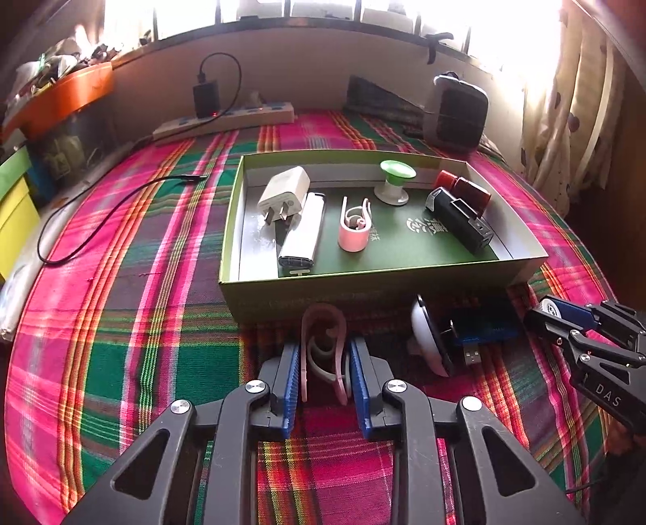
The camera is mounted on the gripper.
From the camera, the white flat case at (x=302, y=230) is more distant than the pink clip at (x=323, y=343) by 4.2 centimeters.
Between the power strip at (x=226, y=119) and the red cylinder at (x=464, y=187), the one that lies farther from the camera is the power strip.
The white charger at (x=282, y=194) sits 16.9 centimeters from the camera.
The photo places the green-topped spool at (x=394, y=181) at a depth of 20.3 centimeters.
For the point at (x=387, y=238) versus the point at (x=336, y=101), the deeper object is the point at (x=336, y=101).
